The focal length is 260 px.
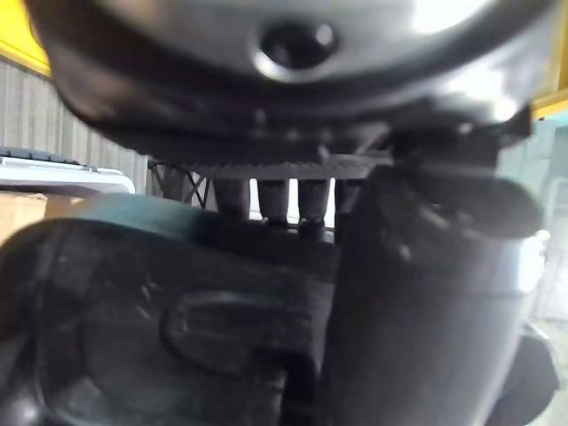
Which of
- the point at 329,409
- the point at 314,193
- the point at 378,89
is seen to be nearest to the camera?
the point at 378,89

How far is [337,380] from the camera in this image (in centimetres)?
6.3

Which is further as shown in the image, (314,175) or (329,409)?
(314,175)

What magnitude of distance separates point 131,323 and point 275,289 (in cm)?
5.1

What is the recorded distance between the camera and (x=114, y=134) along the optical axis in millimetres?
54

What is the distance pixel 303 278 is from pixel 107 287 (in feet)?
0.230

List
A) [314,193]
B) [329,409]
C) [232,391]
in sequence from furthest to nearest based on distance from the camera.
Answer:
[314,193] > [232,391] > [329,409]

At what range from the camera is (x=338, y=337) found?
2.40 inches

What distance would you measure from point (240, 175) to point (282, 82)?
0.193 feet

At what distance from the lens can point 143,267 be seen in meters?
0.097

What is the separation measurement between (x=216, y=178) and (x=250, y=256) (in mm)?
34

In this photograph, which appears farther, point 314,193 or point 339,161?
point 314,193

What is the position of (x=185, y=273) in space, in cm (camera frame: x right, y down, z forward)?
(-4.2, 1.7, 9.8)

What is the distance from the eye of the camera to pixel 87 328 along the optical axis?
91 mm

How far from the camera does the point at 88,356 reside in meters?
0.089

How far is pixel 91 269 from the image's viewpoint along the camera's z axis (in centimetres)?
9.5

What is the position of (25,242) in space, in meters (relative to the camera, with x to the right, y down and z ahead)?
(-0.095, 0.005, 0.092)

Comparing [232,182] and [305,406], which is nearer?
[305,406]

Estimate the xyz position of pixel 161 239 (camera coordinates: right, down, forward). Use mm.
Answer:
(-52, 4, 101)

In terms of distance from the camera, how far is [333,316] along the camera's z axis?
63mm

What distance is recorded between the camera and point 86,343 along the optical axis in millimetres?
90

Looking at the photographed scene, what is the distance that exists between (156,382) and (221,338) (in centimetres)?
2.5

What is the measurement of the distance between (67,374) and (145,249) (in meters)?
0.047
